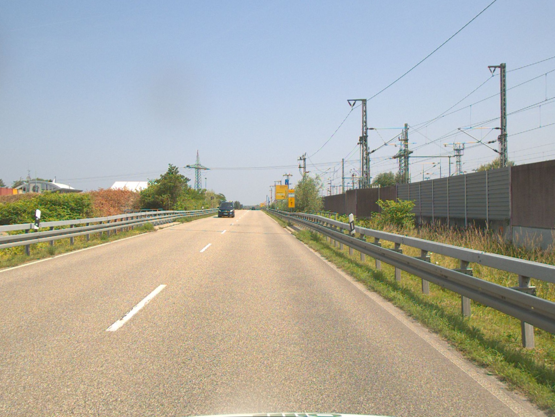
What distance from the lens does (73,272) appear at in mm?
12660

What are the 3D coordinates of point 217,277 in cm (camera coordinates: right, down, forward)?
(-131, 144, 1224)

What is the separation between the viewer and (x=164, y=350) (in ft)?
19.8

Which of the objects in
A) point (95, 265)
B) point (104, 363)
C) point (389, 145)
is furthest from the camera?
point (389, 145)

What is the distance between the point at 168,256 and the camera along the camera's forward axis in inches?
664

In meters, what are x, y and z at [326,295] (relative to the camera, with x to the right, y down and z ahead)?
(0.86, 1.46, 9.90)

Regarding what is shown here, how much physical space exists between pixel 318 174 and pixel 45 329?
59.5 meters

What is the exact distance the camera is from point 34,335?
660cm

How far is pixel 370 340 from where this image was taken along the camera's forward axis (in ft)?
21.6

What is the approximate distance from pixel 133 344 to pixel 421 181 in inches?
1187

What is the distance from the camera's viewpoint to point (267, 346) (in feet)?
20.7

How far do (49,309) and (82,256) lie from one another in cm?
852

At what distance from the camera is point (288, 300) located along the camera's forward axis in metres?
9.34

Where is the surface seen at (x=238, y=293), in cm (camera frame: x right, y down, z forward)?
(-71, 146, 1009)

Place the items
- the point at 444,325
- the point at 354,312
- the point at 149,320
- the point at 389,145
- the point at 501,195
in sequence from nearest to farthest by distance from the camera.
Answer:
the point at 444,325 → the point at 149,320 → the point at 354,312 → the point at 501,195 → the point at 389,145

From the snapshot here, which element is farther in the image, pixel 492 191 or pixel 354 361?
pixel 492 191

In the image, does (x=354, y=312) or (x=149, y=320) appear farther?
(x=354, y=312)

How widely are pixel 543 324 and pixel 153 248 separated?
16.0 metres

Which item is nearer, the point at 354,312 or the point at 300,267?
the point at 354,312

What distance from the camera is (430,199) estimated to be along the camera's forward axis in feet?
108

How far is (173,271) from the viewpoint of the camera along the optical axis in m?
13.2

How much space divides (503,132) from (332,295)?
45.5 m

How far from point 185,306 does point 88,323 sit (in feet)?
5.72
